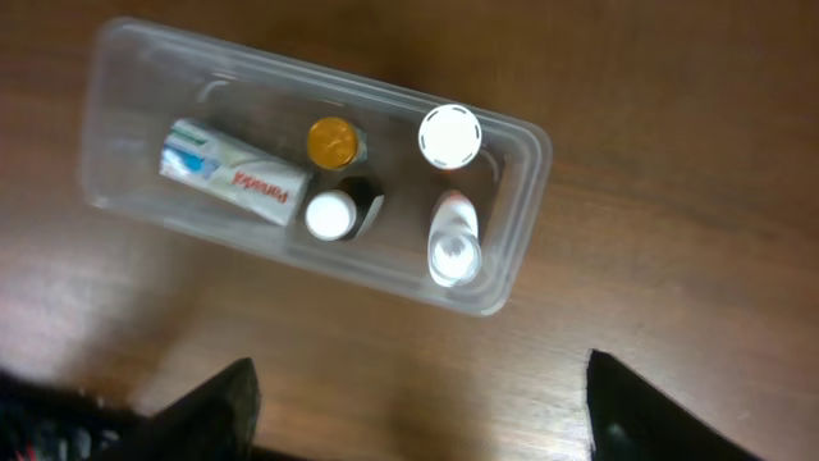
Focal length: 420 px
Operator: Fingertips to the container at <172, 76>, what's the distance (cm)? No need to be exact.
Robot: About 40 cm
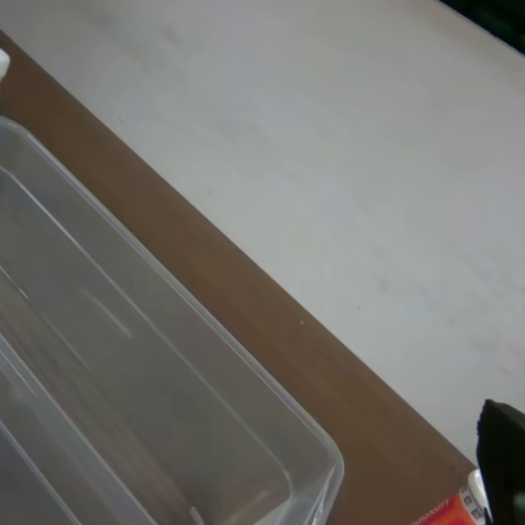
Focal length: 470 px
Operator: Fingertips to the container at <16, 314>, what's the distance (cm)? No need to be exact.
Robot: About 28 cm
